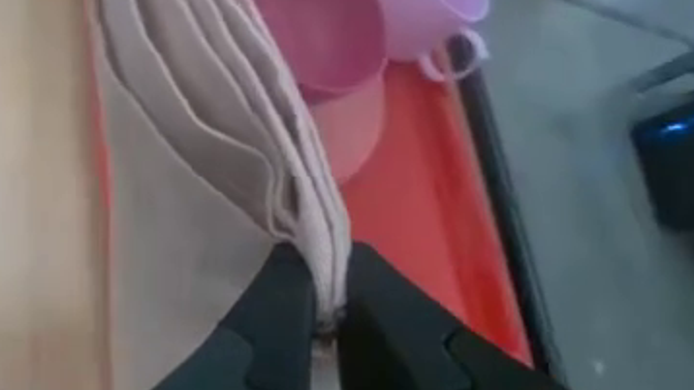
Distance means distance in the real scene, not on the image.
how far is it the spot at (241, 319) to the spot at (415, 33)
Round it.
51 centimetres
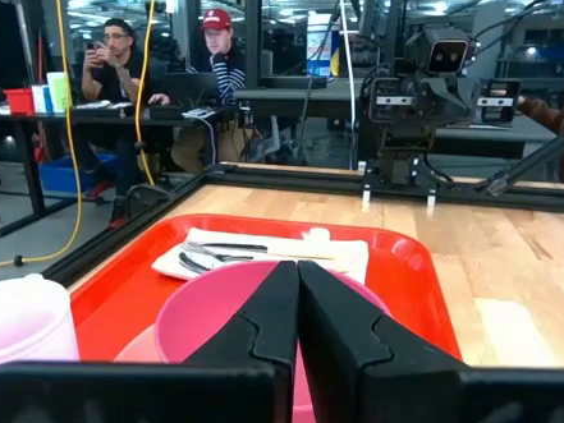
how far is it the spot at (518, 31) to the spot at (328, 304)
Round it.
388 centimetres
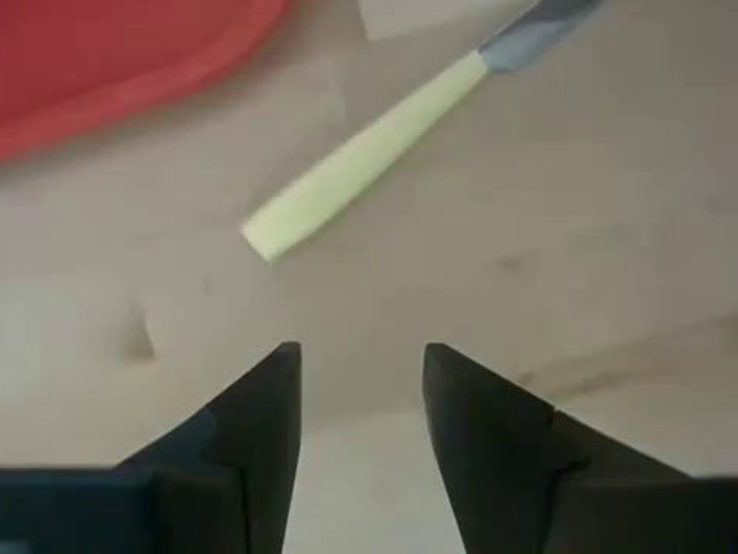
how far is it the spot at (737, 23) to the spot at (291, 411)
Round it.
22 centimetres
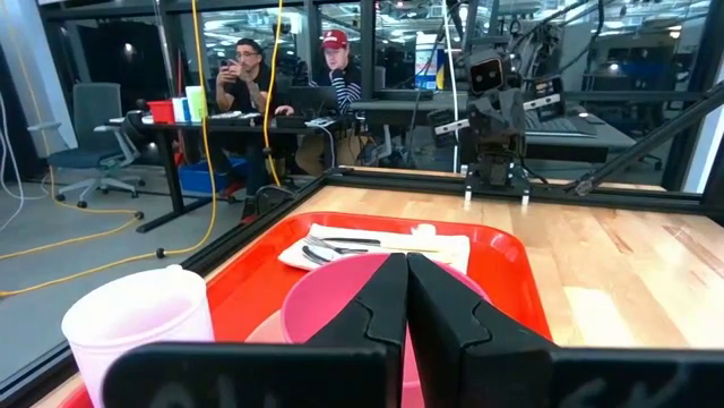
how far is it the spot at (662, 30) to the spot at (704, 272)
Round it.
354 centimetres
